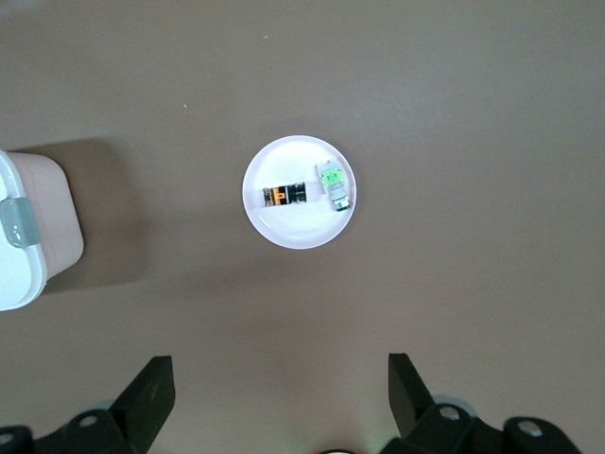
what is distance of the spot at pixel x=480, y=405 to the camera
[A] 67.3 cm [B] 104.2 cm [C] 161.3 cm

[A] 67.3 cm

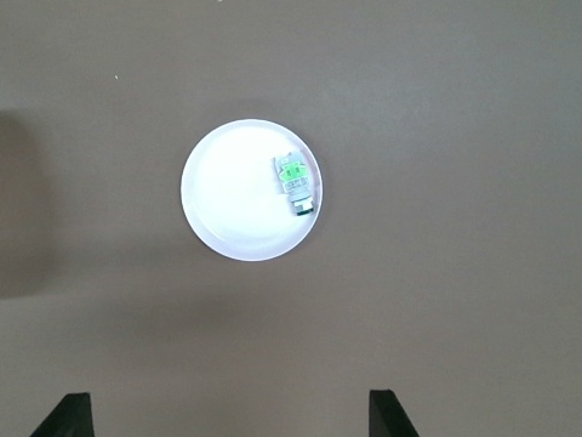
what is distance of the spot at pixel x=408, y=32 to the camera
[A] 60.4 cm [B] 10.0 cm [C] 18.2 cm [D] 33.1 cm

[A] 60.4 cm

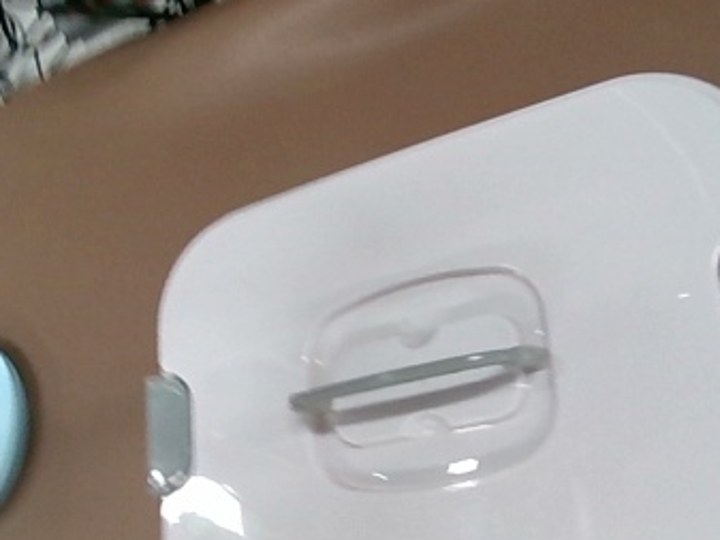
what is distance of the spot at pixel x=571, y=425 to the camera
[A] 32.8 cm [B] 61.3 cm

[A] 32.8 cm

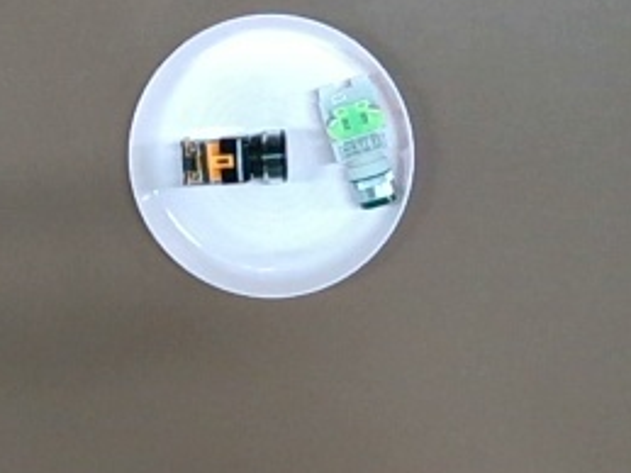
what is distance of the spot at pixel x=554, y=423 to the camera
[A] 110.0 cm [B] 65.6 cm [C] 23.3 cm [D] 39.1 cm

[B] 65.6 cm

